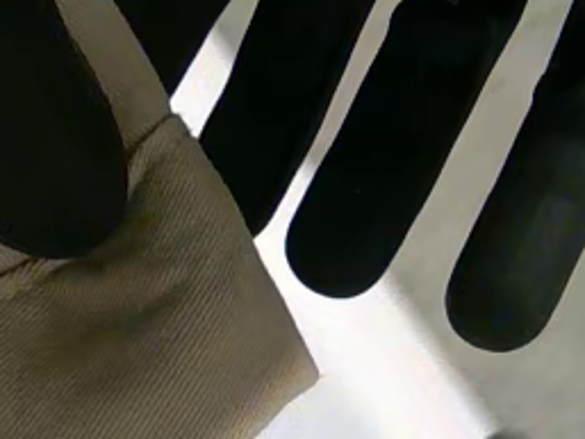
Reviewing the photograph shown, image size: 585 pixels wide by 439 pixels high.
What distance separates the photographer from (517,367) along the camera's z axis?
0.63 meters

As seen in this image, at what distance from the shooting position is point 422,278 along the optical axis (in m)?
0.65

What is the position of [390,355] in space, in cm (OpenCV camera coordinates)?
(6.1, 8.7, 56.7)

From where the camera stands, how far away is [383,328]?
1.921 ft

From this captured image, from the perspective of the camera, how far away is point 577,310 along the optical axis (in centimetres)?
61.2

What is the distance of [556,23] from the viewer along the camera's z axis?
1.980 ft

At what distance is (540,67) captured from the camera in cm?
60.9

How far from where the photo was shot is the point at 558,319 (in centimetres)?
61.6

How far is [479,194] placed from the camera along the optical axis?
630 mm

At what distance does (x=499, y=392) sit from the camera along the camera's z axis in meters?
0.64
